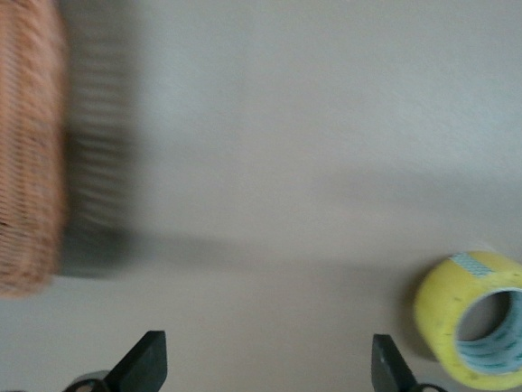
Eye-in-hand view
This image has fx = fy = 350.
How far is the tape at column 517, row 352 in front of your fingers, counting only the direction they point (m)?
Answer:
It's 0.139 meters.
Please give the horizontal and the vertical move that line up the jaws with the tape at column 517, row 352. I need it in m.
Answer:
0.211 meters right and 0.068 meters down, then it's aligned.
